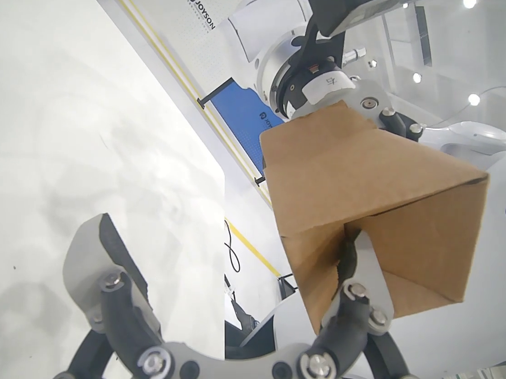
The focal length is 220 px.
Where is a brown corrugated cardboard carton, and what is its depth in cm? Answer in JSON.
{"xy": [338, 174], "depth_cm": 10.2}
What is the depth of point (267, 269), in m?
2.43
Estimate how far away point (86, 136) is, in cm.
27.1
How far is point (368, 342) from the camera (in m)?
0.08
